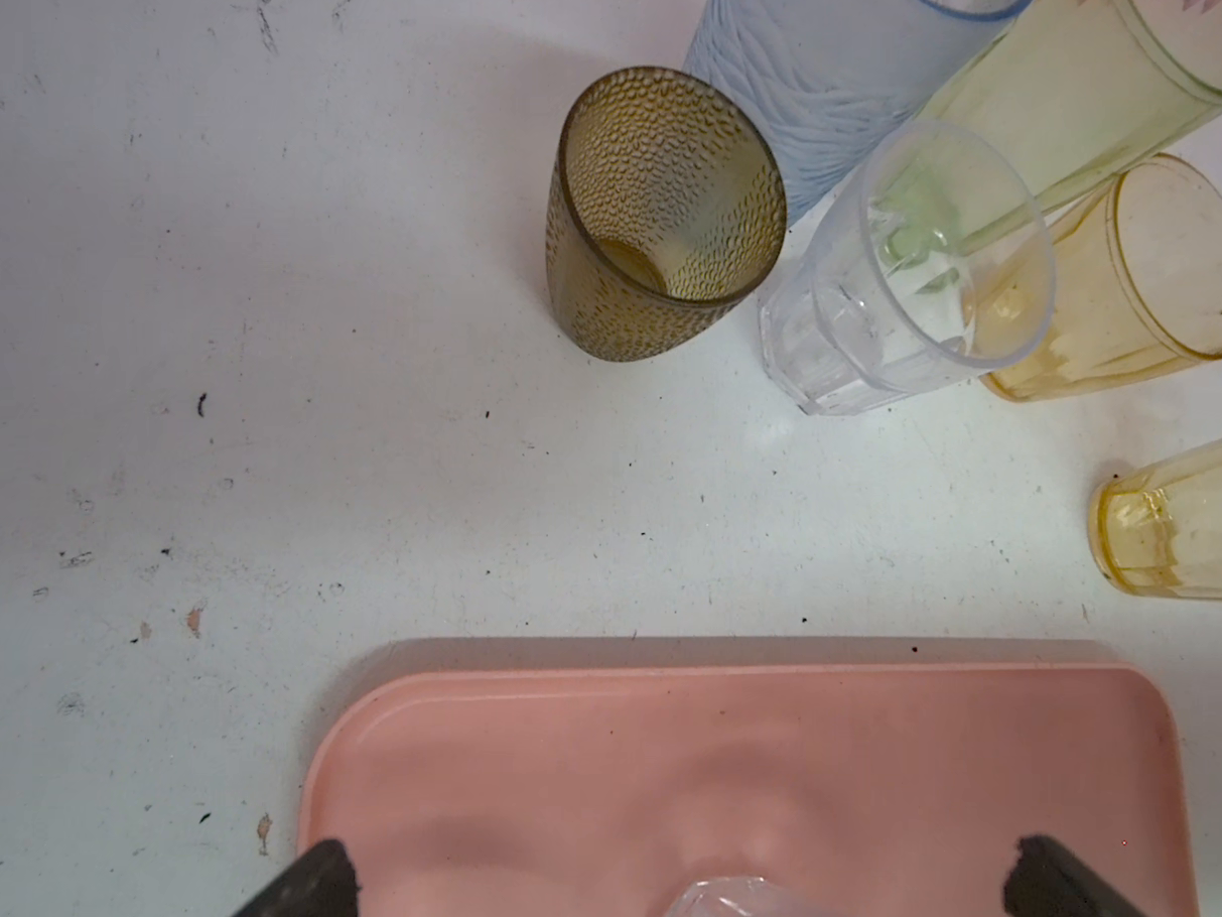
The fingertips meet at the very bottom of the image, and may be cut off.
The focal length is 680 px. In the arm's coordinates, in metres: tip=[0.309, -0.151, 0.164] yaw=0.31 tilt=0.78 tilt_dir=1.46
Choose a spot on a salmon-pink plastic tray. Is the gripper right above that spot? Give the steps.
Salmon-pink plastic tray: pixel (526, 803)
Spot straight below the gripper: (509, 760)
Gap right in the image ≈ 0.006 m
Gap up in the image ≈ -0.014 m
Image right, in the arm's axes = (cos(yaw), sin(yaw)) = (cos(0.31), sin(0.31)) = (0.952, 0.305)
Image up, in the arm's axes = (-sin(yaw), cos(yaw)) = (-0.305, 0.952)
Move = gap right × image right + gap up × image up = 0.006 × (0.952, 0.305) + (-0.014) × (-0.305, 0.952) = (0.010, -0.011) m
Goal = tip + move = (0.309, -0.151) + (0.010, -0.011) = (0.319, -0.162) m
Length of the move = √(0.010² + (-0.011)²) = 0.015 m
Lined up (within 0.02 m)? 0.015 < 0.02, so yes
